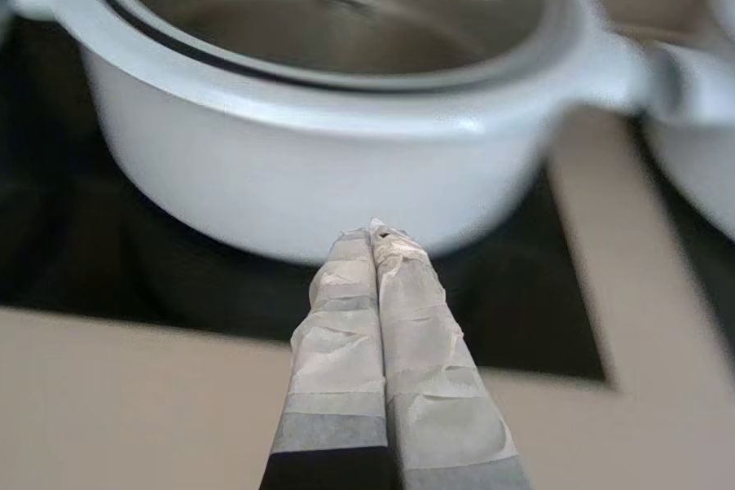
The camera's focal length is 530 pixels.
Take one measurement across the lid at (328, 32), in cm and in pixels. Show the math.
Actual span ≈ 22.5 cm
Opposite edges: (143, 32), (545, 32)
Span in the image = 545 − 143 = 402 px
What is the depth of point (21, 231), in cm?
32.1
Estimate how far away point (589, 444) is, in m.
0.271
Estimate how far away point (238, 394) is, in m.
0.270
